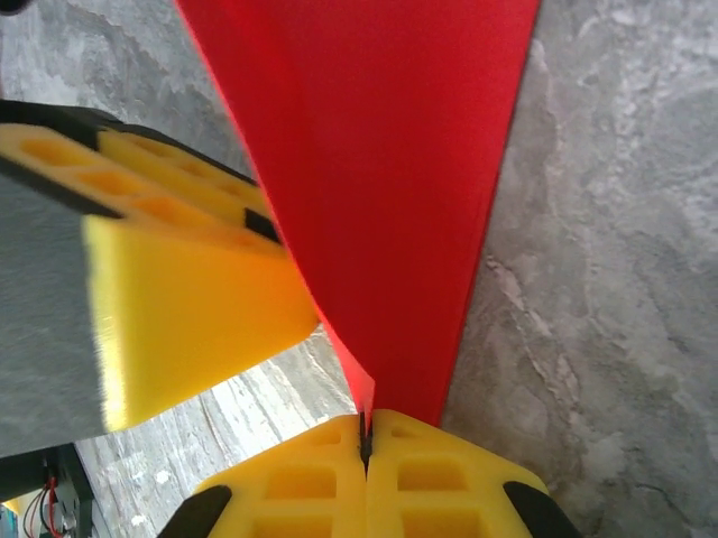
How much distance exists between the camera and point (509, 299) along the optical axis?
0.08m

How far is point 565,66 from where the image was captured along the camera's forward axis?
2.78 inches

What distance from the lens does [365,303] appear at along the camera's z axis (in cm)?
9.5

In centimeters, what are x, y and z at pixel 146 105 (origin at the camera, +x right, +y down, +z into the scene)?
(-9.6, -7.4, 19.5)

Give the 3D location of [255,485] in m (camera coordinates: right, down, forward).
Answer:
(-0.015, 0.032, 0.064)

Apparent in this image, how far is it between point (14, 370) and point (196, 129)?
0.12 metres

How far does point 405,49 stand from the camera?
86 millimetres

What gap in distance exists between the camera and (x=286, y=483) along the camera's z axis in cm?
7.1

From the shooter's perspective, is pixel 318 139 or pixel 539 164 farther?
pixel 318 139

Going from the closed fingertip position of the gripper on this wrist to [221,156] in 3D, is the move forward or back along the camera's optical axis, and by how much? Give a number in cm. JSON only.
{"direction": "forward", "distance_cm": 5.8}

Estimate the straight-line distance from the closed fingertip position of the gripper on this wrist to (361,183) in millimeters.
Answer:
54

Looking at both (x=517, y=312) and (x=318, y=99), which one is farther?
(x=318, y=99)

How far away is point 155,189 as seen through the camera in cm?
8.0

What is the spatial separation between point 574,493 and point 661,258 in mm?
43

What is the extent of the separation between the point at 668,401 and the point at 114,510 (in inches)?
13.84

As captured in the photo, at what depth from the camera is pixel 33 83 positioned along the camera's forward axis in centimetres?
36.1

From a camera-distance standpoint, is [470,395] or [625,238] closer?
[625,238]

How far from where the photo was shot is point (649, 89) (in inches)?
2.48

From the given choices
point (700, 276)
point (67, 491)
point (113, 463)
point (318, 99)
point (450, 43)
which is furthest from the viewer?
point (67, 491)

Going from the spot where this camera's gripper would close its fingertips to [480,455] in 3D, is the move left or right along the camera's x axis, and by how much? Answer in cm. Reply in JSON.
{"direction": "right", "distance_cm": 1.8}

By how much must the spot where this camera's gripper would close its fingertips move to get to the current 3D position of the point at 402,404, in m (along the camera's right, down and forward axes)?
(0.008, -0.006, 0.002)

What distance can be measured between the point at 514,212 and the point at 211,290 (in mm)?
55

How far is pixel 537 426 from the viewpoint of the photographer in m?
0.08

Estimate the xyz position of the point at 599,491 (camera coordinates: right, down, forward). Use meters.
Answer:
(0.040, 0.037, 0.073)

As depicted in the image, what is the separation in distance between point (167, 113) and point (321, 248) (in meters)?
0.12

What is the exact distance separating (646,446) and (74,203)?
9.4cm

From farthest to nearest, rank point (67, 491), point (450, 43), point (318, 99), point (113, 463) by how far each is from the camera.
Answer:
point (67, 491) → point (113, 463) → point (318, 99) → point (450, 43)
